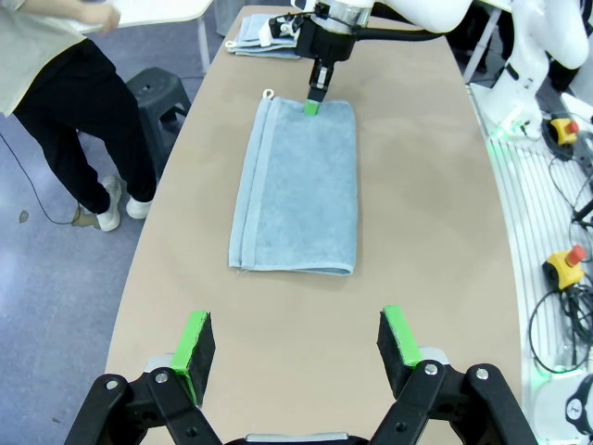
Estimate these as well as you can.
Query: Depth-wise, which is further back, the towel located at (296, 191) or the spot at pixel (21, 164)? Tell me briefly.
Result: That would be the spot at pixel (21, 164).
Query: So how much further back is the spot at pixel (107, 231) than the spot at pixel (221, 75), then? Tell me briefly.
Result: 0.772 meters more distance.
Query: what is distance of the spot at pixel (510, 112) to the camera
Tell me briefly.
Result: Close to 0.755 meters.
